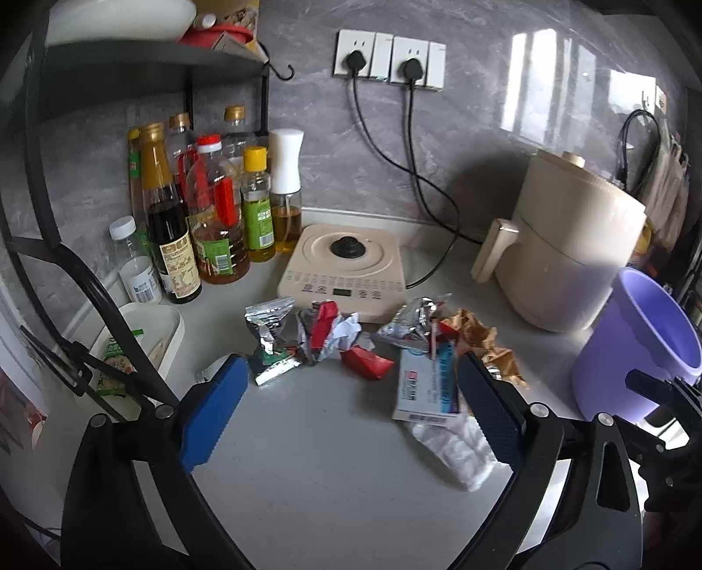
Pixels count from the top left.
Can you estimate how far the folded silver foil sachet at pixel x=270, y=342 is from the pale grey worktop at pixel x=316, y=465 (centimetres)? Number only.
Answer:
12.3
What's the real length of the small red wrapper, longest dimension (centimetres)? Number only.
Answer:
5.4
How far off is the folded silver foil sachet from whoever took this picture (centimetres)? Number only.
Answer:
24.1
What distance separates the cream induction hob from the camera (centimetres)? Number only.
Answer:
40.2
